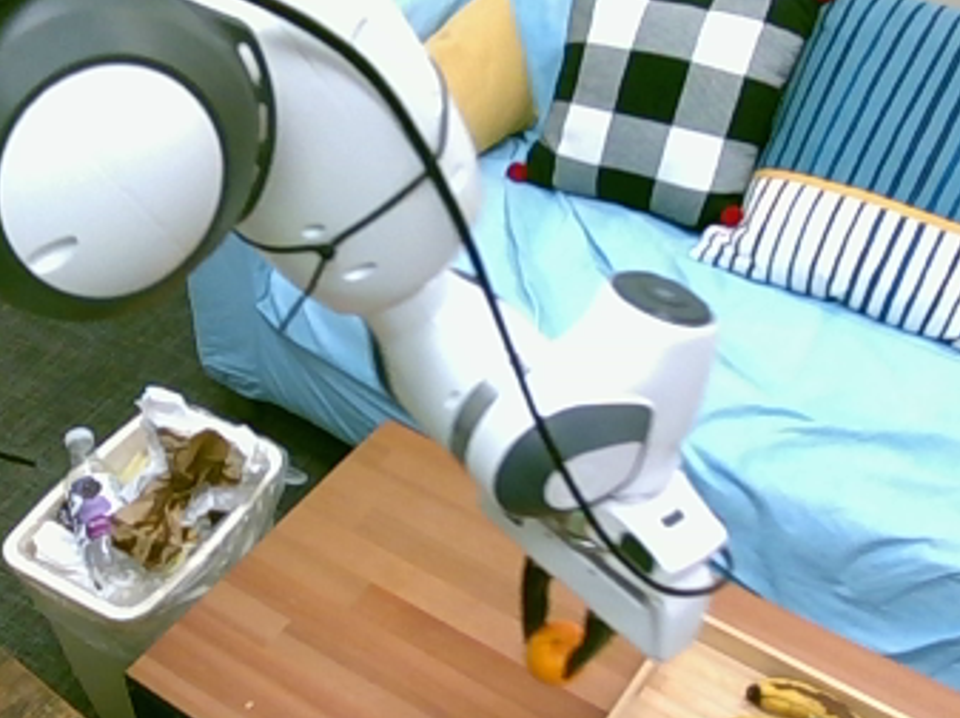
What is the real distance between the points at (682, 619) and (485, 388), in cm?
23.1
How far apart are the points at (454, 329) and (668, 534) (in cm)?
20.4
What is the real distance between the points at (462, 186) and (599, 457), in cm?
24.2
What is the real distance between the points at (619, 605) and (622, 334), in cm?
22.8
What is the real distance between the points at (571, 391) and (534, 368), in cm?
2.9
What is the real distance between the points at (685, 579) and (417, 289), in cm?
36.9
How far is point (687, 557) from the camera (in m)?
0.772
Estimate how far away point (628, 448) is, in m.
0.698
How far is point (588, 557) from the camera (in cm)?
84.6
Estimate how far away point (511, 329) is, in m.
0.731
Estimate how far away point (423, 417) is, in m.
0.750
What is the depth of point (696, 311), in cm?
70.9
